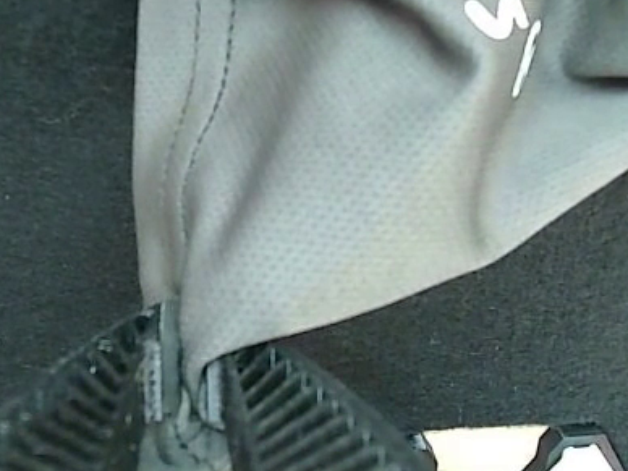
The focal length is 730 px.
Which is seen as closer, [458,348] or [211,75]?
[211,75]

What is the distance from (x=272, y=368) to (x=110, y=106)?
0.275ft

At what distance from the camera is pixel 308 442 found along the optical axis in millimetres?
97

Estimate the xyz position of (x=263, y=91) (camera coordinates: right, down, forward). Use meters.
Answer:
(-0.010, -0.028, 0.142)

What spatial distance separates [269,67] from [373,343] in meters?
0.095

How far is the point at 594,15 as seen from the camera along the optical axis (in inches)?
6.24

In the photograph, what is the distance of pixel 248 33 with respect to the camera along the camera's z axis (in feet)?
0.471

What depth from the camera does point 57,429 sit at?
0.093 metres

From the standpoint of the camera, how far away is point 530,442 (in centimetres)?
22.4

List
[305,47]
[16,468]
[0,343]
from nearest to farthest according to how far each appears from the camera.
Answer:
[16,468]
[305,47]
[0,343]

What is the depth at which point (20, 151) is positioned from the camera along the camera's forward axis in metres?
0.170

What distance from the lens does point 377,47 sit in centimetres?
14.0

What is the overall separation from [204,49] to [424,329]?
0.104 meters

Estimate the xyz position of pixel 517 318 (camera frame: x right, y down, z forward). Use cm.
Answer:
(5.5, 2.2, 20.9)

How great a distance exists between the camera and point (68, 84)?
0.164 m

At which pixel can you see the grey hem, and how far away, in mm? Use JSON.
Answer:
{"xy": [395, 107], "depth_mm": 137}

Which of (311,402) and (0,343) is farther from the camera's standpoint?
(0,343)

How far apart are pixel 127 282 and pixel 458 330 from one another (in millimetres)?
92
